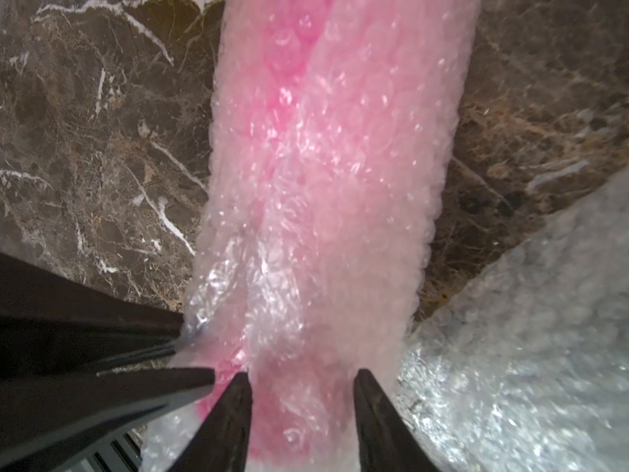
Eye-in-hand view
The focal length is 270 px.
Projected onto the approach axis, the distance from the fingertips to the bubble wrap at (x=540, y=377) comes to 1.6 centimeters.
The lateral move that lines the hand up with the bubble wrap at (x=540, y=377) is 10.5 centimeters to the right.
